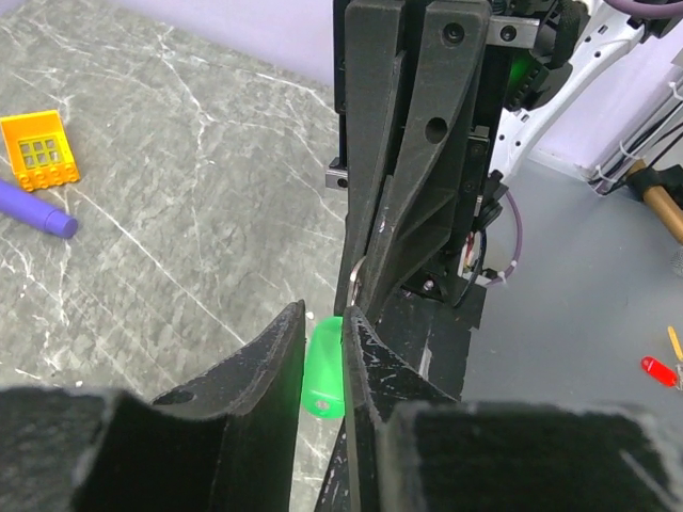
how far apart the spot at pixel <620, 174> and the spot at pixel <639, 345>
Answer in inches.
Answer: They're about 12 inches apart.
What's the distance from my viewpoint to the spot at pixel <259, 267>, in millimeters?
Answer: It's roughly 559 millimeters from the lens.
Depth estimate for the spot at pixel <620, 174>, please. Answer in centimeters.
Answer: Estimated at 76 centimeters.
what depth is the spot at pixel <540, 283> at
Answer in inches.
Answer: Around 25 inches.
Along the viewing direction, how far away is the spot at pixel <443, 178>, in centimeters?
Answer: I'd estimate 20 centimeters.
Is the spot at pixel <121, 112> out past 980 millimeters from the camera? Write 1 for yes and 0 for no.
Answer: 0
